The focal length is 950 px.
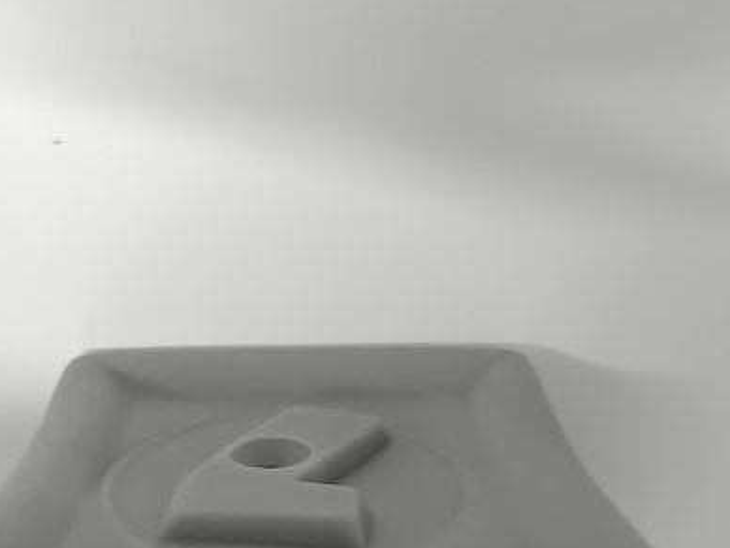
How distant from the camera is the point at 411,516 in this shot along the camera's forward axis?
83 millimetres

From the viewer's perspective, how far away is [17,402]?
11.4 cm

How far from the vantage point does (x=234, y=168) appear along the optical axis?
10.9cm

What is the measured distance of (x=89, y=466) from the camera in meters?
0.09

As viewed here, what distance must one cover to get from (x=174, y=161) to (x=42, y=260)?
2.0 centimetres

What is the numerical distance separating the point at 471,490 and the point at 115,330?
0.05m

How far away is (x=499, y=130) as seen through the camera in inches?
4.30

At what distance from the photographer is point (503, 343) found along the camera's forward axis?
0.12 m

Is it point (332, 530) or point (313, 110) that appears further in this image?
point (313, 110)

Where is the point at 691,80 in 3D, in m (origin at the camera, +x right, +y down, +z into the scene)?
(0.036, -0.021, 0.109)

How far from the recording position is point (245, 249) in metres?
0.11

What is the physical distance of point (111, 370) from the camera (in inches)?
4.29

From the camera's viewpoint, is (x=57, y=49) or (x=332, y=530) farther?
(x=57, y=49)

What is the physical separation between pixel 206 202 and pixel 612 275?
48 mm

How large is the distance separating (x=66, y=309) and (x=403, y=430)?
0.142 ft

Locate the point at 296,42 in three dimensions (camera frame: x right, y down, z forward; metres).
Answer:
(-0.008, -0.025, 0.106)

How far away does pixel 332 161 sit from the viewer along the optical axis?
10.9cm

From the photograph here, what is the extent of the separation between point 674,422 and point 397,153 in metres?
0.05

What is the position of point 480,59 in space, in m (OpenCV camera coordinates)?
(0.013, -0.023, 0.107)
